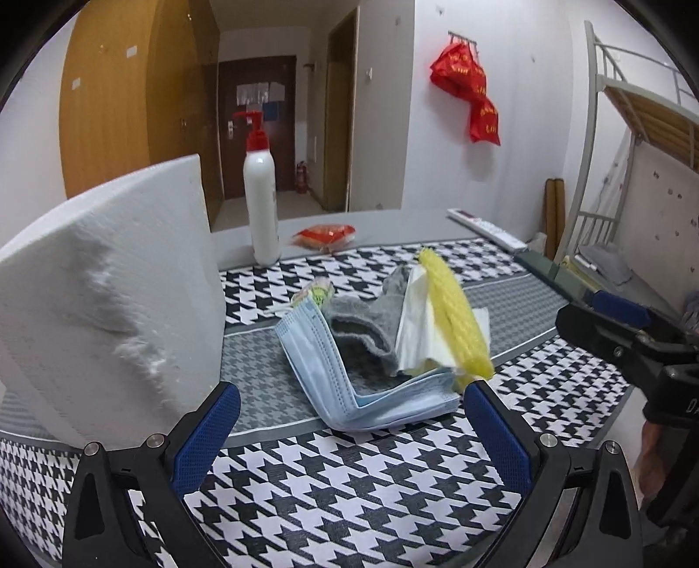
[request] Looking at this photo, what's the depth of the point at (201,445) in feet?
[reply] 0.2ft
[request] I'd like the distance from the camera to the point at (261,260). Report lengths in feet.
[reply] 1.1ft
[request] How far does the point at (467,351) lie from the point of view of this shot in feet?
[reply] 0.5ft
